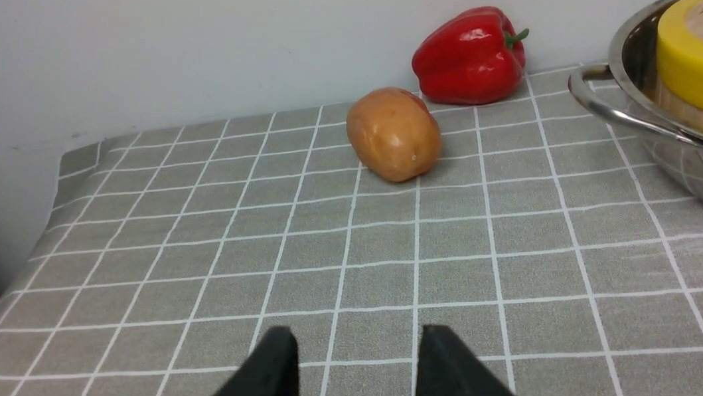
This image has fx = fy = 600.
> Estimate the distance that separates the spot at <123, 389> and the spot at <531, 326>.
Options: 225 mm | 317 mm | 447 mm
225 mm
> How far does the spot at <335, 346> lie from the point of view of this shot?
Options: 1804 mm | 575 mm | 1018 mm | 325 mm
325 mm
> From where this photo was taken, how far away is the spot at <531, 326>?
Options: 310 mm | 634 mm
310 mm
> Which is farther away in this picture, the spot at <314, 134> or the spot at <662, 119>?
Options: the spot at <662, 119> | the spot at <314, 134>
the spot at <314, 134>
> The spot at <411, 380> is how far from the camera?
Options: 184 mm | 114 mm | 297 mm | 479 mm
297 mm
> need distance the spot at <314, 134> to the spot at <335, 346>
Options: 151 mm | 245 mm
245 mm
